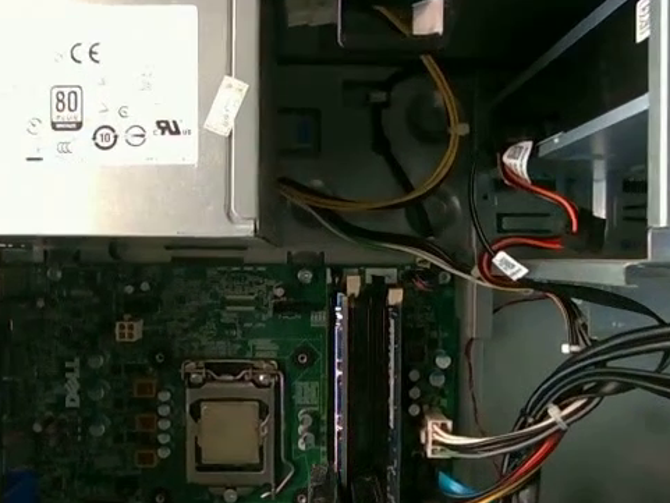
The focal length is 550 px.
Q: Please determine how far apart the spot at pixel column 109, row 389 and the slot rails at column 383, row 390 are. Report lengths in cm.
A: 14.3
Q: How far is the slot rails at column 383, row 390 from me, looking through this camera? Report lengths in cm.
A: 27.6
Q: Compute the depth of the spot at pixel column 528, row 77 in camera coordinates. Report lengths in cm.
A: 24.7
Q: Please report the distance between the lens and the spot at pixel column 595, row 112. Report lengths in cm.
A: 19.3
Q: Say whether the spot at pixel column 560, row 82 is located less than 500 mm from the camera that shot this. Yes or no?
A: Yes
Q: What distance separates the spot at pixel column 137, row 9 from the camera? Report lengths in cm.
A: 14.6
